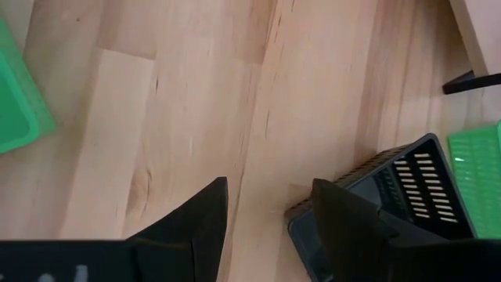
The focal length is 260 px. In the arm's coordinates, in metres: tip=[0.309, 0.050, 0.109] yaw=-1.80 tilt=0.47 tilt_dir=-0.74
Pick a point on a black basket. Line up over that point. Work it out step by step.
Black basket: pixel (402, 180)
Spot straight below the gripper: (228, 170)
Offset right in the picture ~ 0.182 m
Offset up in the picture ~ -0.013 m
Picture right, in the arm's axes = (cos(yaw), sin(yaw)) = (cos(-1.80), sin(-1.80)) = (-0.227, -0.974)
Picture up, in the arm's axes = (-sin(yaw), cos(yaw)) = (0.974, -0.227)
Move = offset right * picture right + offset up * picture up = 0.182 * (-0.227, -0.974) + (-0.013) * (0.974, -0.227) = (-0.054, -0.174) m
Goal = tip + move = (0.309, 0.050) + (-0.054, -0.174) = (0.255, -0.124) m
Length of the move = sqrt((-0.054)**2 + (-0.174)**2) = 0.182 m
Lined up before the move (within 0.02 m)? 0.182 >= 0.02, so no
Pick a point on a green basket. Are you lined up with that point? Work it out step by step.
Green basket: pixel (473, 144)
Spot straight below the gripper: (228, 170)
Offset right in the picture ~ 0.251 m
Offset up in the picture ~ 0.025 m
Picture right, in the arm's axes = (cos(yaw), sin(yaw)) = (cos(-1.80), sin(-1.80)) = (-0.227, -0.974)
Picture up, in the arm's axes = (-sin(yaw), cos(yaw)) = (0.974, -0.227)
Move = offset right * picture right + offset up * picture up = 0.251 * (-0.227, -0.974) + 0.025 * (0.974, -0.227) = (-0.033, -0.250) m
Goal = tip + move = (0.309, 0.050) + (-0.033, -0.250) = (0.276, -0.200) m
Length of the move = sqrt((-0.033)**2 + (-0.250)**2) = 0.252 m
Lined up (within 0.02 m)? 0.252 >= 0.02, so no
